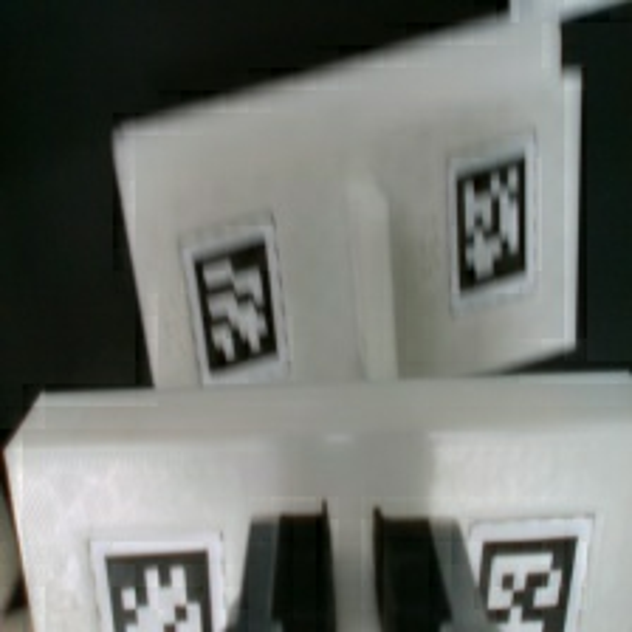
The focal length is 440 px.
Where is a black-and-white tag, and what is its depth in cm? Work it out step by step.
Pixel: (232, 275)
Edges: (192, 309), (279, 299)
Size in the image = sqrt((279 - 192)^2 + (309 - 299)^2) = 88 px
Actual size: about 2.4 cm
Distance = focal length * actual size / size in the image = 440 * 2.4 / 88 = 12.0 cm
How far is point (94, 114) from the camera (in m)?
0.12
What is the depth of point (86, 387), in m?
0.14
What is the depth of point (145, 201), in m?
0.12
